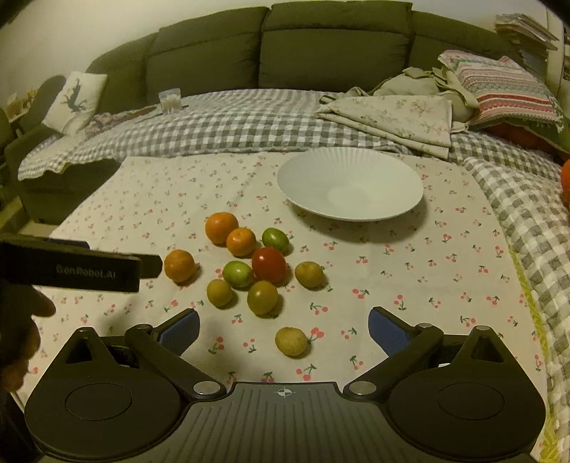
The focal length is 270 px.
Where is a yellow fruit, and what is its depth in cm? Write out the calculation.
Pixel: (218, 290)
Edges: (213, 280), (225, 305)
Size in pixels = sqrt((225 - 213)^2 + (305 - 280)^2) = 28 px
Physical size: about 2.8 cm
Depth = focal length * physical size / size in pixels = 270 * 2.8 / 28 = 27.0 cm
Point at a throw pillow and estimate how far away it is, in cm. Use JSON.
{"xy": [84, 87], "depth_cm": 90.8}
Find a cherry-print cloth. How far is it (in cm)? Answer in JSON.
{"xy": [438, 264], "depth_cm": 27.3}
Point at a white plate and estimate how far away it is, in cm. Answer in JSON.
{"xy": [343, 183], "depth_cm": 41.3}
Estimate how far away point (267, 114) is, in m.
0.561
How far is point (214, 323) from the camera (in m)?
0.246
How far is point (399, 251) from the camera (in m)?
0.299
